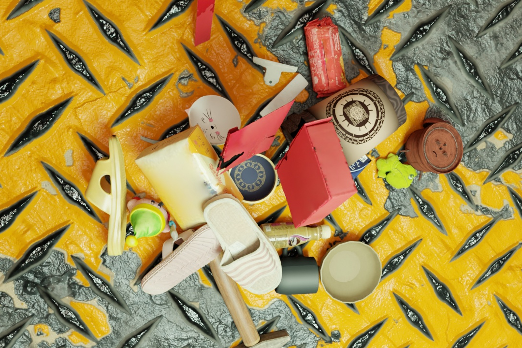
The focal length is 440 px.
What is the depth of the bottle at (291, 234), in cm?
103.6
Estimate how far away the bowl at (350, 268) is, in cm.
107.0
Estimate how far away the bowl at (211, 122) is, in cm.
97.1
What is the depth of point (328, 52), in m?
0.945
